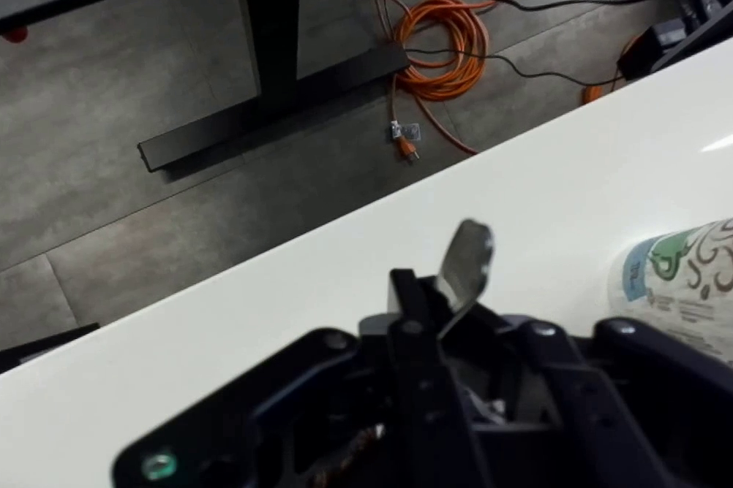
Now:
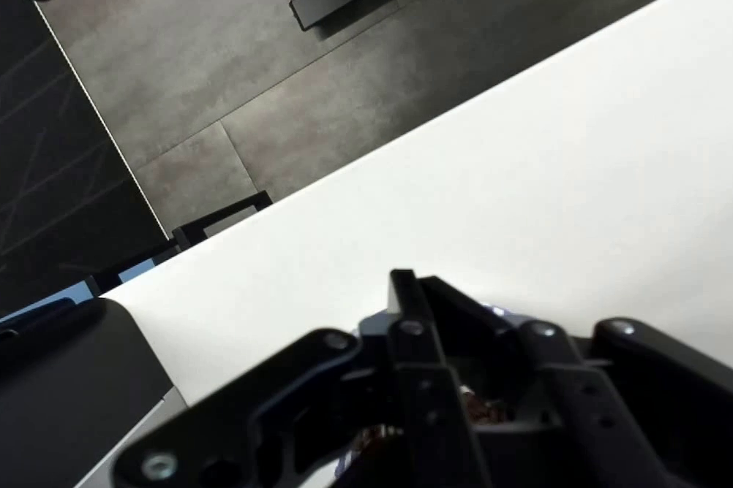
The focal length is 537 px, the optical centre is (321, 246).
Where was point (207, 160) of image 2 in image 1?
[23, 295]
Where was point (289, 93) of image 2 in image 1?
[128, 231]
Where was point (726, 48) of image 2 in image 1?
[538, 194]
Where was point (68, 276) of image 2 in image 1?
out of view
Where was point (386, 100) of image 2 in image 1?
[229, 245]
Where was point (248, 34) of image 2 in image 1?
[89, 170]
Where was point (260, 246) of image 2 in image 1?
[99, 368]
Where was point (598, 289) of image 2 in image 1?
hidden
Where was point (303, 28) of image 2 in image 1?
[150, 169]
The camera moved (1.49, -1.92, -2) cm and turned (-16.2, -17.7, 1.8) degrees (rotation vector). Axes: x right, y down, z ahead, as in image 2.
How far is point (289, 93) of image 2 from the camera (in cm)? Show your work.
Match in image 1: (128, 231)
Lens distortion: small
Corrected for the turn = (128, 231) rotated by (16.2, 17.7, -1.8) degrees = (295, 82)
Shift in y = 82 - 93 = -11 px
Pixels from centre = 82 - 246 = -164 px
Depth = (focal length * move down - pixels from centre * move ahead) / shift = (537 * (-1.92) - (-164) * (-2)) / (-11) = (-1031.04 - 328) / (-11) = -1359.04 / (-11) = 123.5 cm
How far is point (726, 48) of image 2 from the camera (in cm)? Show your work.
Match in image 1: (538, 194)
Lens distortion: small
Corrected for the turn = (538, 194) rotated by (16.2, 17.7, -1.8) degrees = (794, -12)
Shift in x = 794 - 726 = 68 px
Pixels from centre = 794 - 321 = 473 px
Depth = (focal length * move right - pixels from centre * move ahead) / shift = (537 * 1.49 - 473 * (-2)) / 68 = (800.13 - (-946)) / 68 = 1746.13 / 68 = 25.7 cm
